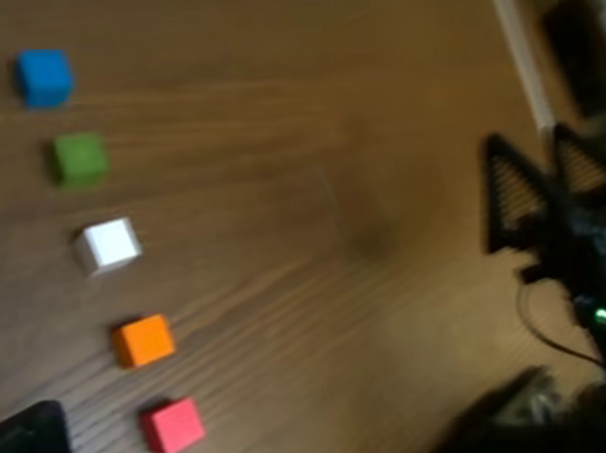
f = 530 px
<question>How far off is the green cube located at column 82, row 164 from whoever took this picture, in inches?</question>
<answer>~13.9 in</answer>
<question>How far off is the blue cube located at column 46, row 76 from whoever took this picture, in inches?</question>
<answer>~13.6 in</answer>
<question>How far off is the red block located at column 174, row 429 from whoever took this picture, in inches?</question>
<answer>~13.0 in</answer>
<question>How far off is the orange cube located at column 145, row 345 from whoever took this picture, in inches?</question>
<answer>~13.1 in</answer>
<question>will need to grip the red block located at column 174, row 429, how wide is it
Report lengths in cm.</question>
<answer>~3.3 cm</answer>
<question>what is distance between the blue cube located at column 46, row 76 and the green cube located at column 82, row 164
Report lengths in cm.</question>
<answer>~6.1 cm</answer>
